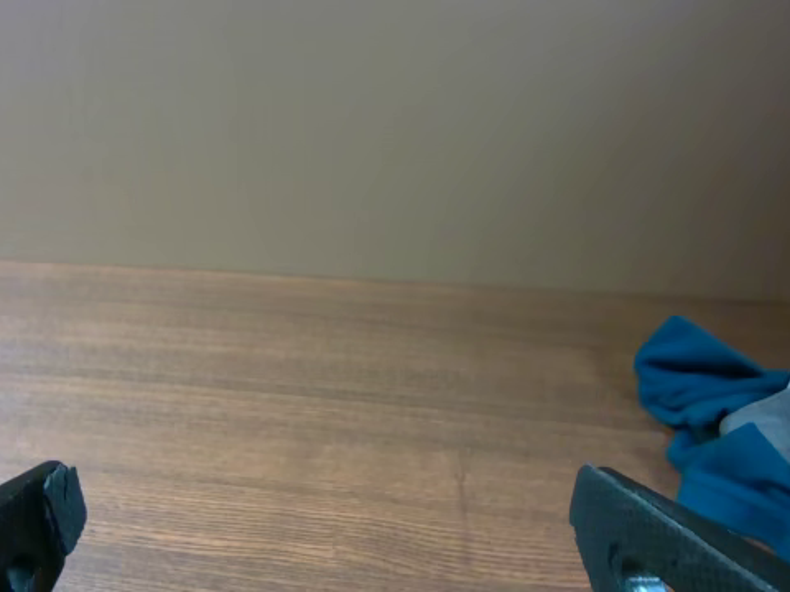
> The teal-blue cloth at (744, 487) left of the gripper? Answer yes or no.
no
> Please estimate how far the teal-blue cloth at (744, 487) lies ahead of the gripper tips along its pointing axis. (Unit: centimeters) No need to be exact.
17
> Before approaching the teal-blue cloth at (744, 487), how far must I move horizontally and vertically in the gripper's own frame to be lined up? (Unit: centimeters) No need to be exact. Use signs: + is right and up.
(24, -16)
